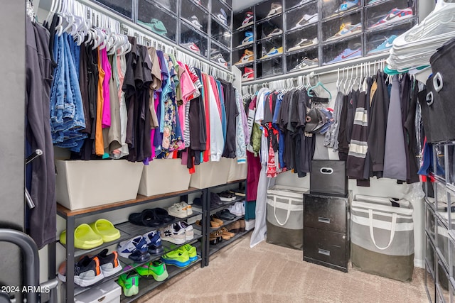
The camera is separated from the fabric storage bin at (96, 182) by 1166 mm.
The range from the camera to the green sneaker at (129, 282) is 1320 mm.
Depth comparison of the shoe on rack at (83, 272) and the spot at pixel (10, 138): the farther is the shoe on rack at (83, 272).
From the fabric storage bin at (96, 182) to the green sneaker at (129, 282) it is 553 mm.
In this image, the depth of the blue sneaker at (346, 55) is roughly 1822 mm.
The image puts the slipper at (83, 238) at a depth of 1186 mm.
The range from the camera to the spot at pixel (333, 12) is 1863 mm.
